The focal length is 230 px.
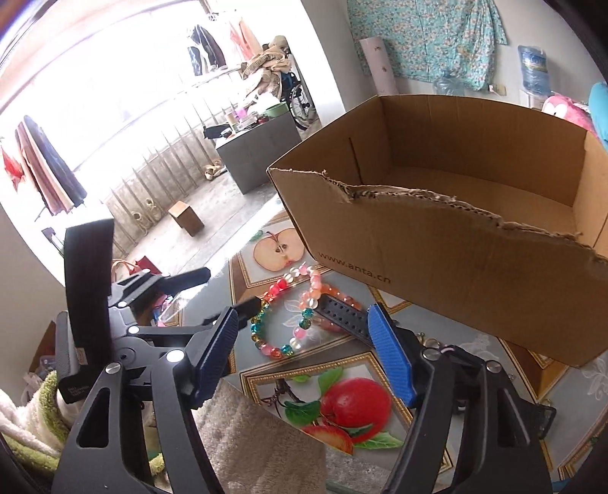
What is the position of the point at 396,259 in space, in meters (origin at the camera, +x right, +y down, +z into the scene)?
(0.065, 0.006, 0.149)

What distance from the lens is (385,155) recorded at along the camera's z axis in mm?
301

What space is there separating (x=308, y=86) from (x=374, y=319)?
2.04 meters

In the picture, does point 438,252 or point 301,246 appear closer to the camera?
point 438,252

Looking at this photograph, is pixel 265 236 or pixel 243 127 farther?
pixel 243 127

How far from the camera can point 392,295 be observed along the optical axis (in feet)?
0.62

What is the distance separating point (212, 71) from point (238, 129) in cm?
88.7

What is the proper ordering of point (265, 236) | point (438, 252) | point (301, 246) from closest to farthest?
1. point (438, 252)
2. point (301, 246)
3. point (265, 236)

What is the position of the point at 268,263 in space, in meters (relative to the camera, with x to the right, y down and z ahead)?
(-0.039, 0.015, 0.274)

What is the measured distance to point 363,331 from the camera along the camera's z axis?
6.50 inches

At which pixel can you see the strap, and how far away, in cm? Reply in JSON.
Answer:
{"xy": [342, 310], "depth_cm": 18.5}

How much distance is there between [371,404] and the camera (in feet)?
0.44

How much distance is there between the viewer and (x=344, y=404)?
0.14 metres

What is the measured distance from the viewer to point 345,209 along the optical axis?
0.14 m

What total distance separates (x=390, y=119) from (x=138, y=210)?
2.41 metres

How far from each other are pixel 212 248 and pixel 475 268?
1.34 m

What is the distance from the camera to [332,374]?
0.16 meters

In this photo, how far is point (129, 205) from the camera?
1.82 meters
